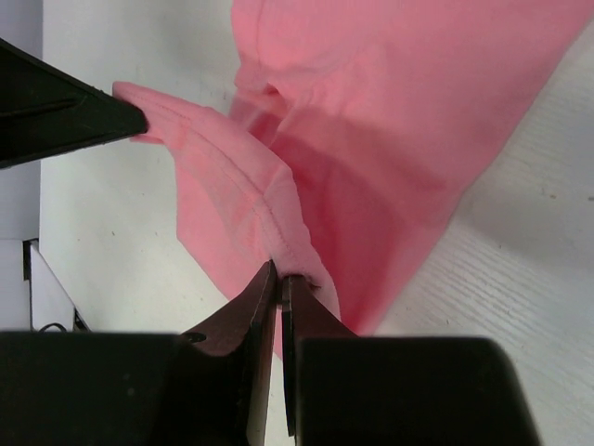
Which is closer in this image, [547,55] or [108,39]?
[547,55]

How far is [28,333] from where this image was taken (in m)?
0.033

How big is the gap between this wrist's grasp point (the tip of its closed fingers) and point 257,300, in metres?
0.051

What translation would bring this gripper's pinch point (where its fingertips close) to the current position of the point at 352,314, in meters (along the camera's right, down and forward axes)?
(0.043, 0.041, 0.095)

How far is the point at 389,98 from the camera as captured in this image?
202 mm

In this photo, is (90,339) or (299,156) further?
(299,156)

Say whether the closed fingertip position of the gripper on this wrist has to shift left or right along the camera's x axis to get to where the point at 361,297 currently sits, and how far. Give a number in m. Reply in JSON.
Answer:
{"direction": "right", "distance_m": 0.048}

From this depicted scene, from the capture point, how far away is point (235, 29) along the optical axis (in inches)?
9.96

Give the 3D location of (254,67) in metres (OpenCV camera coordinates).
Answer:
(-0.030, -0.115, 0.259)

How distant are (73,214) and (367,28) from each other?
518 mm

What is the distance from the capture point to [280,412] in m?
0.061

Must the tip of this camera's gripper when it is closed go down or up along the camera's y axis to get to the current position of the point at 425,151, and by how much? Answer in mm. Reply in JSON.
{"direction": "up", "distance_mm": 58}

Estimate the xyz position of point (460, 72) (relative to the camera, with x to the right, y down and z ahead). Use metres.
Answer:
(0.083, -0.079, 0.183)

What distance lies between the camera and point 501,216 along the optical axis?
186mm

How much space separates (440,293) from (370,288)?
0.042m

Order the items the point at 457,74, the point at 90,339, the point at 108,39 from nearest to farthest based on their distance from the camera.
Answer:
1. the point at 90,339
2. the point at 457,74
3. the point at 108,39

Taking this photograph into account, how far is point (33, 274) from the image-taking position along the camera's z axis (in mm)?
717

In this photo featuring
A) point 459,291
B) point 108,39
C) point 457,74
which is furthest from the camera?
point 108,39

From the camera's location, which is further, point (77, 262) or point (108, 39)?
point (77, 262)

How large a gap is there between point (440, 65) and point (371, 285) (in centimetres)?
13.2

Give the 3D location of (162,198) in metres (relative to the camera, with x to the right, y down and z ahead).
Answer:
(-0.142, -0.032, 0.382)

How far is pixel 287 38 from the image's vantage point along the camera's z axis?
0.775 ft

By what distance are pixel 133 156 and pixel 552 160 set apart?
0.390m

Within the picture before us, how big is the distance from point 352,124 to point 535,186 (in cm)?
10.2

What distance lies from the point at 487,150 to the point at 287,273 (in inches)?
5.02

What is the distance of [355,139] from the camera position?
0.219 meters

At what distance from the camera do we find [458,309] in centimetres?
20.8
